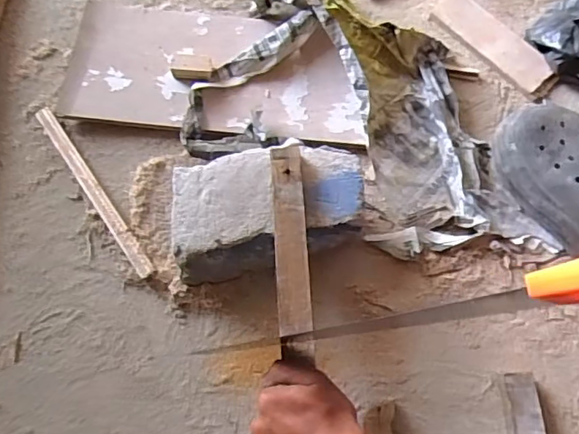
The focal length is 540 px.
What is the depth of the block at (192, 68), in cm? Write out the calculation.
Opposite edges: (170, 66), (213, 67)
Physical size ≈ 5.4 cm
Apparent size = √((213 - 170)² + (67 - 66)²) = 43 px
Depth = focal length × physical size / apparent size = 540 × 5.4 / 43 = 67.8 cm
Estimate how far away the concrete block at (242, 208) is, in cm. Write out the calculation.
Opposite edges: (171, 231), (362, 186)
Physical size ≈ 21.4 cm
Apparent size = √((362 - 171)² + (231 - 186)²) = 196 px
Depth = focal length × physical size / apparent size = 540 × 21.4 / 196 = 59.0 cm
